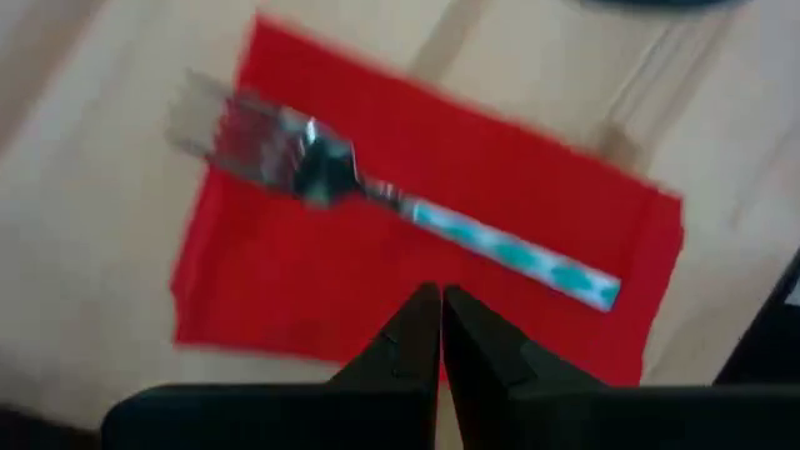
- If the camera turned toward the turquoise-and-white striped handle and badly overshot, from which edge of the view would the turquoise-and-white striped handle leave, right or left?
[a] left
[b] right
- a
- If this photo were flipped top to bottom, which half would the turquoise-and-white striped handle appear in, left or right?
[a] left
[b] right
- b
